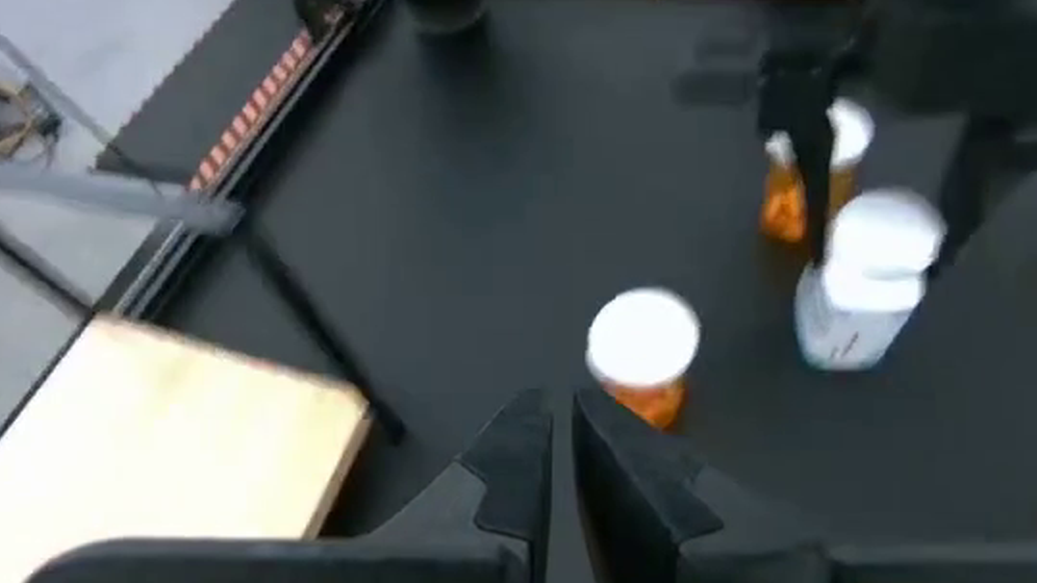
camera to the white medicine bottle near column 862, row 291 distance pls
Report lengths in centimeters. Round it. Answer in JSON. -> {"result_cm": 27}
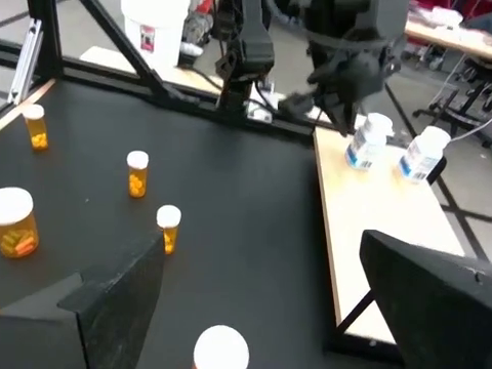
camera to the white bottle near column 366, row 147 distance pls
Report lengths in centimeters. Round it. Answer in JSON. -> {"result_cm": 52}
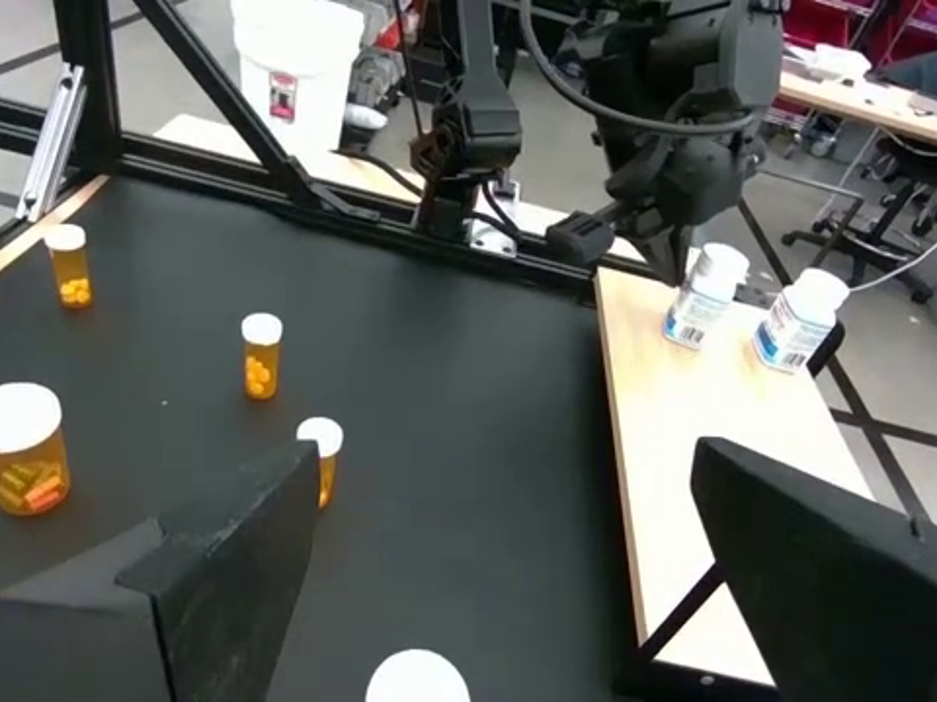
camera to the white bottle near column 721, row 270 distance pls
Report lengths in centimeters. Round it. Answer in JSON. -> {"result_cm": 52}
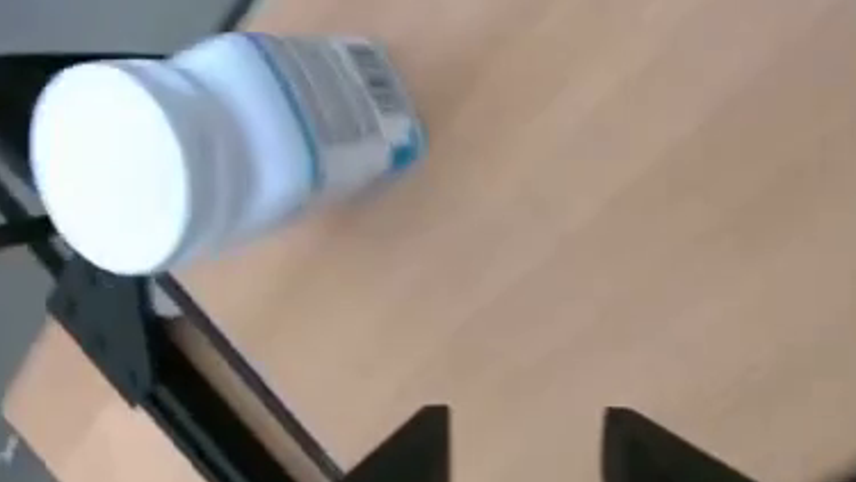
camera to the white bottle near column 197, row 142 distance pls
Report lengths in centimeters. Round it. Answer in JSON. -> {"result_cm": 14}
